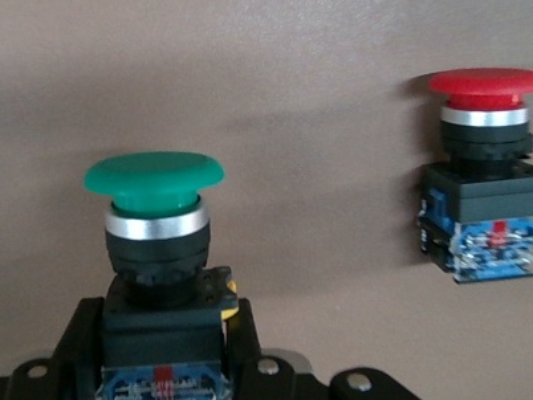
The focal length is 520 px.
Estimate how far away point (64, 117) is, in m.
0.208
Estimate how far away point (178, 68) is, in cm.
20.5
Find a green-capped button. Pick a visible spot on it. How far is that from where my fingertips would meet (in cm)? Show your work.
Where the fingertips would meet: pixel (164, 325), depth ≈ 16.4 cm
Green-capped button: pixel (149, 183), depth ≈ 13.3 cm
Ahead = object depth - fingertip depth = 13.3 - 16.4 = -3.1 cm
Right of the fingertips ≈ -0.2 cm
Down from the fingertips ≈ -4.8 cm
Total distance = √(ahead² + right² + down²) = √((-3.1)² + (-0.2)² + (-4.8)²) = 5.7 cm
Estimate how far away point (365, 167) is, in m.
0.213
